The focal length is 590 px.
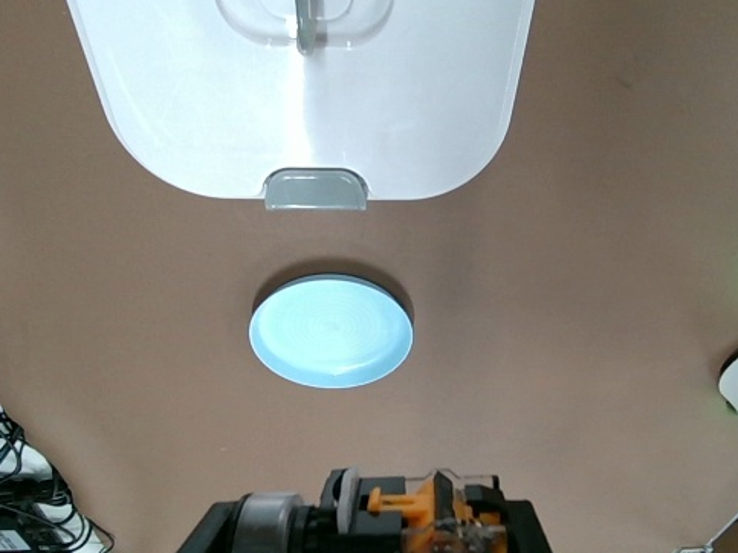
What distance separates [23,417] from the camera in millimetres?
811

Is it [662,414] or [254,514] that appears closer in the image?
[254,514]

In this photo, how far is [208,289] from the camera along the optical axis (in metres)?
0.657

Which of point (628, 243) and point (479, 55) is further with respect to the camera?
point (628, 243)

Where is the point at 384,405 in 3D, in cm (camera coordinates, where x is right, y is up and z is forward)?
(2.2, -17.9, 81.1)

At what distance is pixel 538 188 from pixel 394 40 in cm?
29.3

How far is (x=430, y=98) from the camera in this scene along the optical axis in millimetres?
348

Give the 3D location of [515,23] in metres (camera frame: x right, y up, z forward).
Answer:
(0.080, 0.137, 0.321)

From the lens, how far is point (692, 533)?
1.150 meters

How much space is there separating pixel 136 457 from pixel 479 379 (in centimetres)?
52.0

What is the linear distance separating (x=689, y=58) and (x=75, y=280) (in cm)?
63.1

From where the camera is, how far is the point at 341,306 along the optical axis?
666 millimetres

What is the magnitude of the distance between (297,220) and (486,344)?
291 millimetres

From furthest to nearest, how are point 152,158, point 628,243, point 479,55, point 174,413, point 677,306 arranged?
point 174,413 → point 677,306 → point 628,243 → point 152,158 → point 479,55

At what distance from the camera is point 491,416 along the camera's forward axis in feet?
2.752

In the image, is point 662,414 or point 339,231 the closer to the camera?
point 339,231

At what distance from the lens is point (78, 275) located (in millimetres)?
641

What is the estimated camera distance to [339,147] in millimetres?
368

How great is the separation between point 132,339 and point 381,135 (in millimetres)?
478

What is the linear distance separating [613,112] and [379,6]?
0.970ft

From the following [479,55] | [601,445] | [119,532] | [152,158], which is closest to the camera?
[479,55]

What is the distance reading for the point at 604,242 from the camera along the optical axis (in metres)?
0.621

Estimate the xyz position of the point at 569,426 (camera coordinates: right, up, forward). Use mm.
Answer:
(303, -227, 864)
